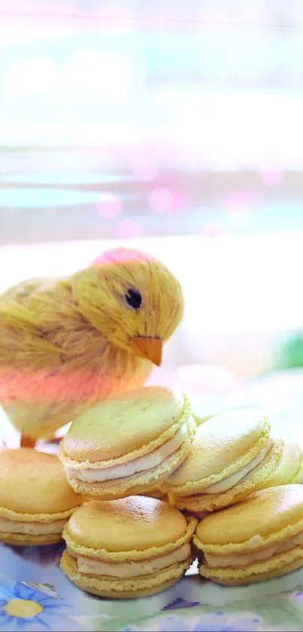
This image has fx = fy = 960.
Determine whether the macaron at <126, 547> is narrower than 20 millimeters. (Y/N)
N
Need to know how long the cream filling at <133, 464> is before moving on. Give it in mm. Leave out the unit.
40
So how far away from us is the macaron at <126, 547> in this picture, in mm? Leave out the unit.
314
